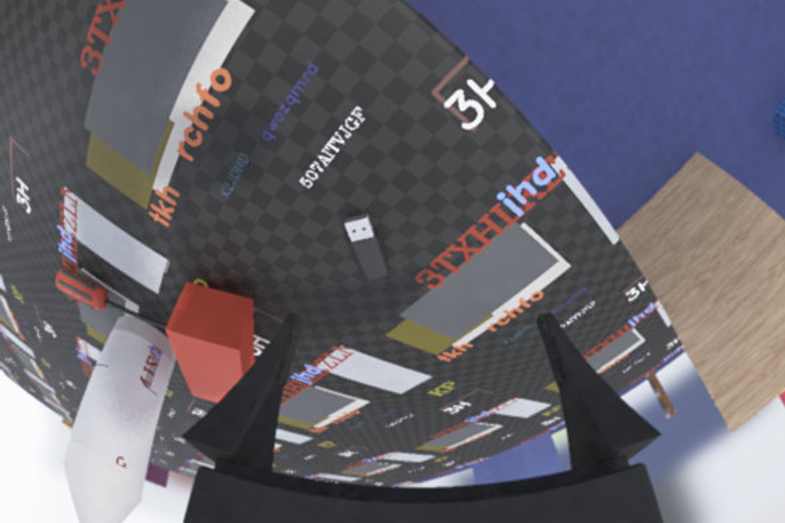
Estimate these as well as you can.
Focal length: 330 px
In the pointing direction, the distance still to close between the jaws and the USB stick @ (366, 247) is 2 inches.
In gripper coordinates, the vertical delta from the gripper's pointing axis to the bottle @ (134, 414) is 4 inches down.
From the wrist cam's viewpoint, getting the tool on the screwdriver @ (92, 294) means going down.
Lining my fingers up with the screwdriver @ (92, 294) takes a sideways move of 10 inches to the left.
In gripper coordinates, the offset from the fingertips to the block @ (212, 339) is 5 inches to the left, 2 inches down and 0 inches forward.
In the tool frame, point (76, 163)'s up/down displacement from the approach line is 3 inches up.
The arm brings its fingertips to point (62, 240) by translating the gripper 11 inches to the left, 1 inch up and 1 inch forward.
